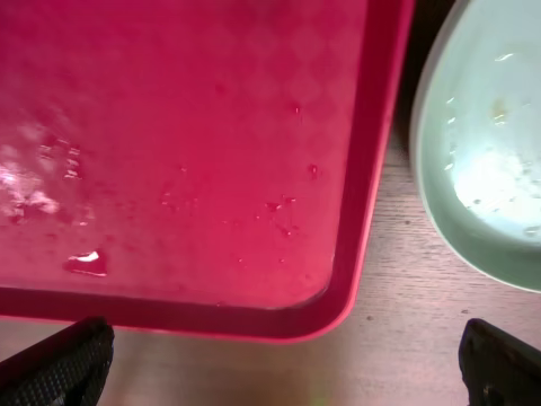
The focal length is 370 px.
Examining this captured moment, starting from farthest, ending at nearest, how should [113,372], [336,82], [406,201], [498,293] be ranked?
[113,372] > [498,293] > [406,201] > [336,82]

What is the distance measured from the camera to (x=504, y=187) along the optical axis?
0.558ft

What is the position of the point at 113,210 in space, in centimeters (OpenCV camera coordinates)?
(-8.8, 0.4, 20.9)

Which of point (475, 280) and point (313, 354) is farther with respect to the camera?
point (313, 354)

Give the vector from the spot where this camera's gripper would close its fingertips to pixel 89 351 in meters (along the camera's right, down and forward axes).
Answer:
(-0.046, 0.000, -0.008)

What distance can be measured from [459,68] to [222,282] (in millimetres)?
172

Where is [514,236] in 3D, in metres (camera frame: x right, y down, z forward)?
(0.127, 0.017, 0.184)

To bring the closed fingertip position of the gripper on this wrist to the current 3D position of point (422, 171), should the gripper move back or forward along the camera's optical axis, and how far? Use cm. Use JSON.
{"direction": "forward", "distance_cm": 5.7}

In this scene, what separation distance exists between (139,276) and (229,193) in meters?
0.092

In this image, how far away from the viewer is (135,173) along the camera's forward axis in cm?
19.5

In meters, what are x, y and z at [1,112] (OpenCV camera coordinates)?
(-0.133, -0.045, 0.184)

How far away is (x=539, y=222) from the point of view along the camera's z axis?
179 mm

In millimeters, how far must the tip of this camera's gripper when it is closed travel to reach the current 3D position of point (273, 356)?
192

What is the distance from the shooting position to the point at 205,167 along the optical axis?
0.615 ft

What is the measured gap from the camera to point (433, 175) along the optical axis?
0.162 m

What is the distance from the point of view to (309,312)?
0.229m

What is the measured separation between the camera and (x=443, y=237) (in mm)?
167

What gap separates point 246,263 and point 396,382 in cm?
15.7

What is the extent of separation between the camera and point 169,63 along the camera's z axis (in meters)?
0.161

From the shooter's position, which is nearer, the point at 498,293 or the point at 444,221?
the point at 444,221

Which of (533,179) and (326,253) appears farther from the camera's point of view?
(326,253)

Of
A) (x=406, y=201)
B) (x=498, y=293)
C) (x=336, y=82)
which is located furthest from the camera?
(x=498, y=293)

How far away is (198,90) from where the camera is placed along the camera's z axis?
16.6 cm

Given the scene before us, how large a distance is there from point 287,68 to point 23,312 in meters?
0.239

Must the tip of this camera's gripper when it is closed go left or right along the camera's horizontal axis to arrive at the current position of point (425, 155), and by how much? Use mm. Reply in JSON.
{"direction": "right", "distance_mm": 62}

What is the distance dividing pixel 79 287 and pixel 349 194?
0.190 m
